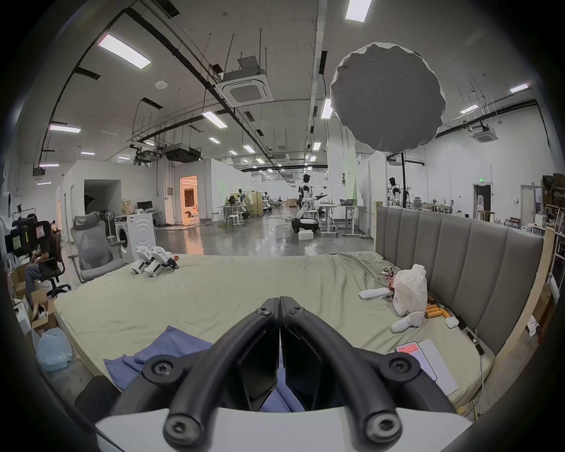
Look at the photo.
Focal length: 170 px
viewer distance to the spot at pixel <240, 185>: 7.625 metres
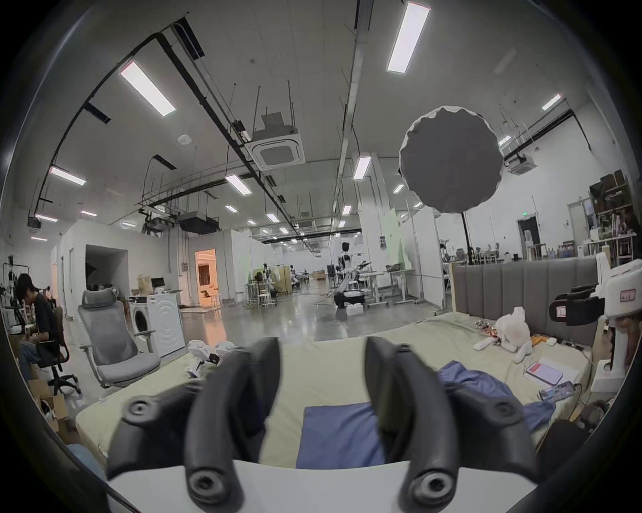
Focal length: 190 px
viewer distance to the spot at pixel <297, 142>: 3.038 metres
